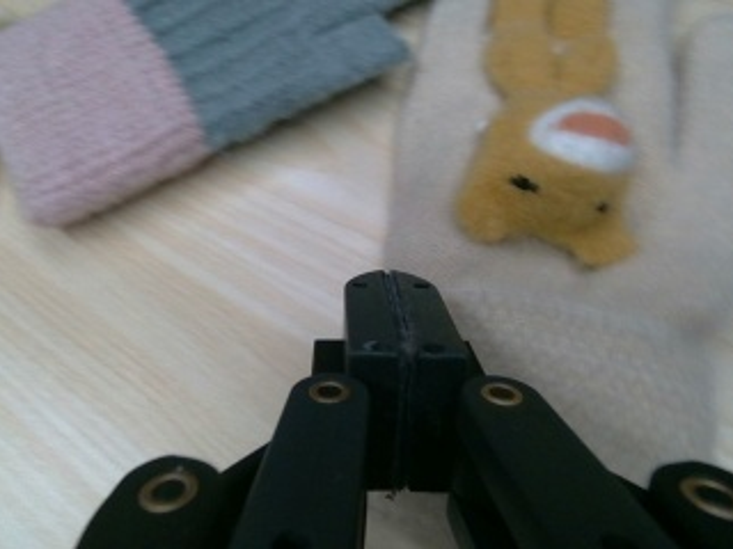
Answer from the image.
1. So which is further, the point at (722, 323) or the point at (418, 88)? Answer in a sentence.
Of the point at (722, 323) and the point at (418, 88), the more remote from the camera is the point at (418, 88).
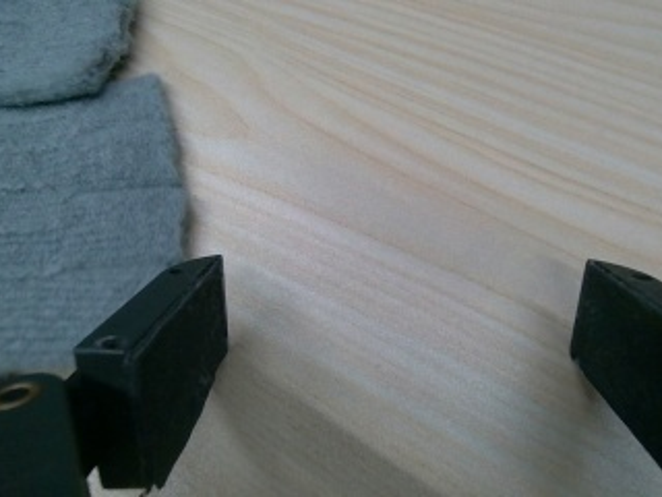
2. So which is further, the point at (207, 413) or the point at (52, 191)? Answer in a sentence.
Of the point at (207, 413) and the point at (52, 191), the more remote from the camera is the point at (52, 191).
